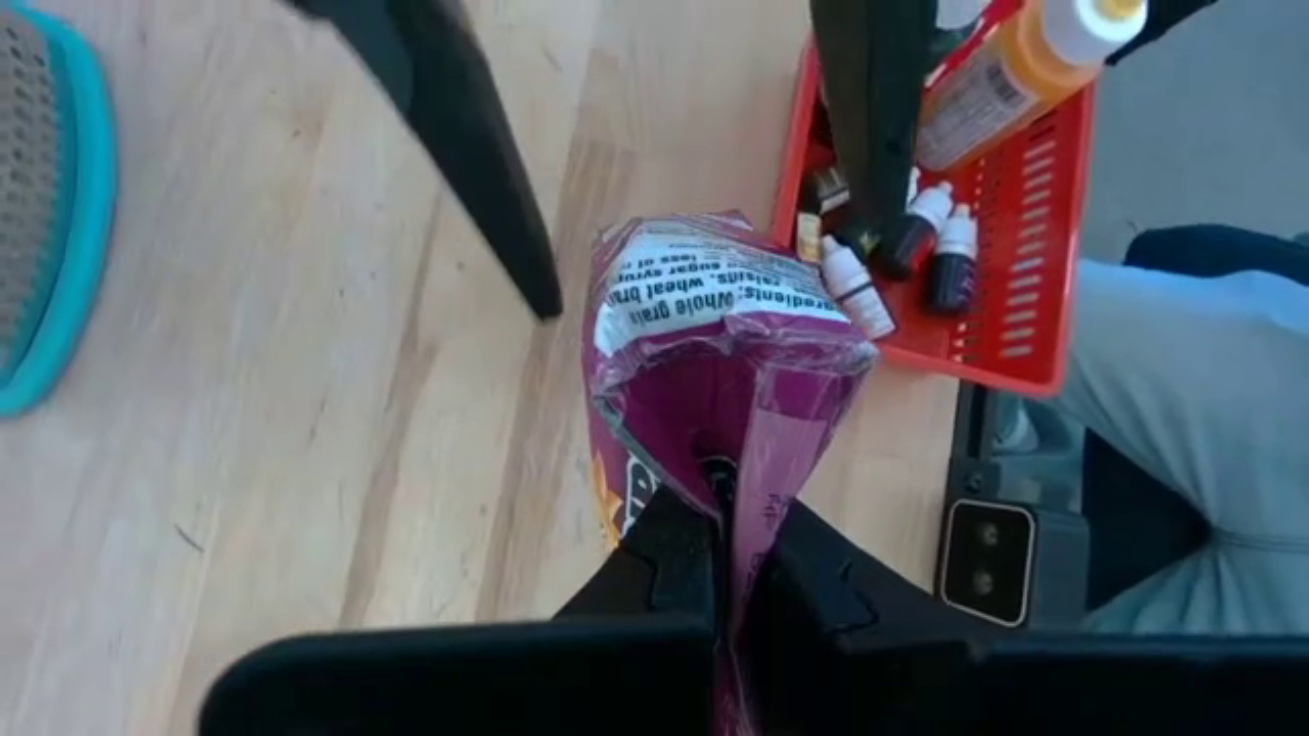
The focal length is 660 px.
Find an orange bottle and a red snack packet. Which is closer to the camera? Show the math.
Orange bottle: at (1044, 54), depth ≈ 21.7 cm
Red snack packet: at (729, 356), depth ≈ 8.4 cm
Depths: 8.4 < 21.7
Answer: red snack packet
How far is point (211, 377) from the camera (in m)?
0.237
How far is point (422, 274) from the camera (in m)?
0.254
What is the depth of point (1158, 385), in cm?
60.1
